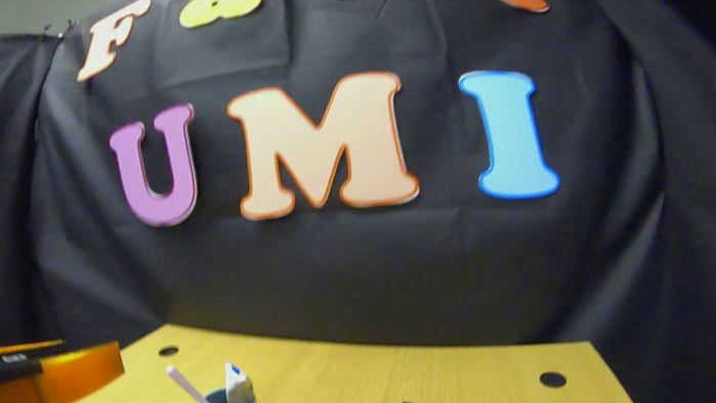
From where this photo was taken, how far away is the surface at (177, 259), in m? A rough figure will do.
Answer: It's roughly 0.69 metres from the lens.
Which is farther from the spot the photo was taken from, the surface at (546, 223) or the surface at (175, 317)?
Answer: Probably the surface at (175, 317).
How much distance separates the camera from the surface at (434, 257), in m? A rough figure will do.
Answer: The surface at (434, 257) sits about 0.60 metres away.
In this picture, how far from the camera is the surface at (65, 122), in m? A rough figure will do.
Answer: About 0.66 metres from the camera.
